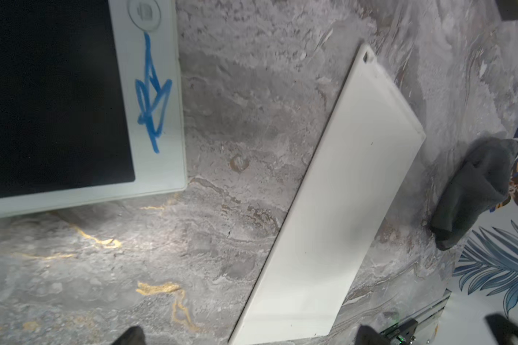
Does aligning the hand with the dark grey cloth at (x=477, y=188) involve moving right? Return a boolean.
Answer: true
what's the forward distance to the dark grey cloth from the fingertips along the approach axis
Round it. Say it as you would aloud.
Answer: twenty-eight centimetres
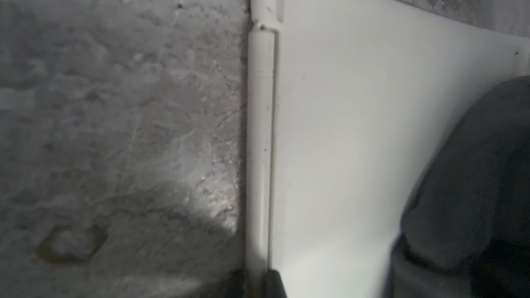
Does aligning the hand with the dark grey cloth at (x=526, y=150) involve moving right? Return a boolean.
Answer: true
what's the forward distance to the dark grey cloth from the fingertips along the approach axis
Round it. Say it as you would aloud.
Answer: five centimetres
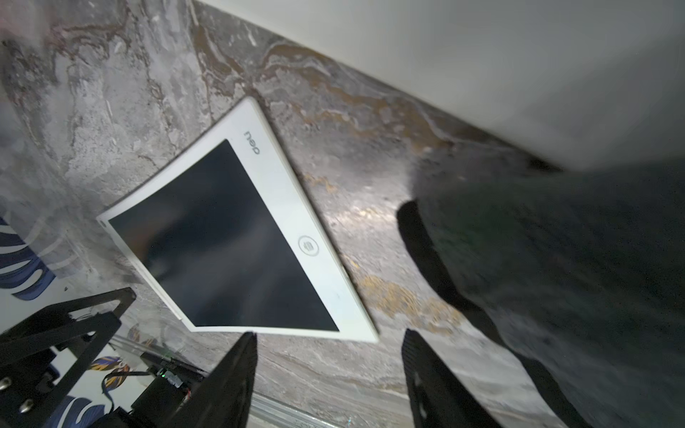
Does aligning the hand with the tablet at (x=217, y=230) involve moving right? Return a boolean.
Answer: false
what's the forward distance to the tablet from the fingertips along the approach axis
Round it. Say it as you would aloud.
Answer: nine centimetres
